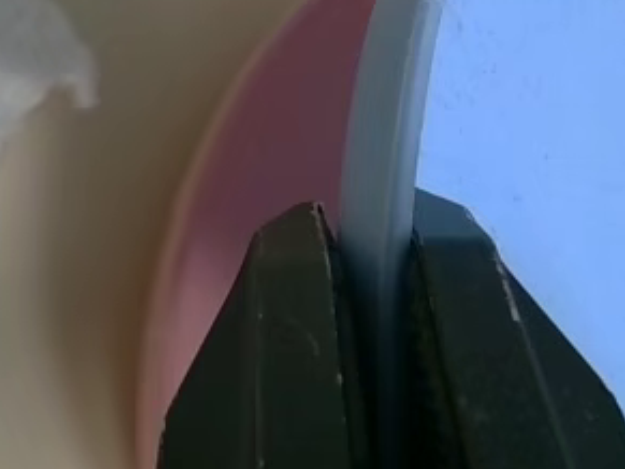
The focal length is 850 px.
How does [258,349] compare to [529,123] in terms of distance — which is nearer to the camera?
[258,349]

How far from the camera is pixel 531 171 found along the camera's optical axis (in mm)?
133

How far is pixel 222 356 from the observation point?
69 mm

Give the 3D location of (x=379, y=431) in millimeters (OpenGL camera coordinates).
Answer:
(6, -17, -75)

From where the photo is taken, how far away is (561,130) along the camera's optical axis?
13.9 centimetres

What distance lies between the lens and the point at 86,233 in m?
0.16

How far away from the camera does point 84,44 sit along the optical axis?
0.16 meters

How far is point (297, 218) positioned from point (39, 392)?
8.5cm

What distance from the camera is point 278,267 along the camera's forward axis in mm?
75

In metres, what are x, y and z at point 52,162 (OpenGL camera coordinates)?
(-0.048, 0.013, -0.154)

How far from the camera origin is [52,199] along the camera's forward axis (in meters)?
0.15

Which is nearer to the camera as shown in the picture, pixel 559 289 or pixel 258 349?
pixel 258 349

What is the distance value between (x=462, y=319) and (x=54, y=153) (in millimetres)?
105

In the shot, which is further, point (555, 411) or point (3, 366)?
point (3, 366)

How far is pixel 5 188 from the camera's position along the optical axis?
0.15 metres

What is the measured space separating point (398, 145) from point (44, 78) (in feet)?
0.30

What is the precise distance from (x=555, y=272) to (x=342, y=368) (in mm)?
77

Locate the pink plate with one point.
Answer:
(228, 220)
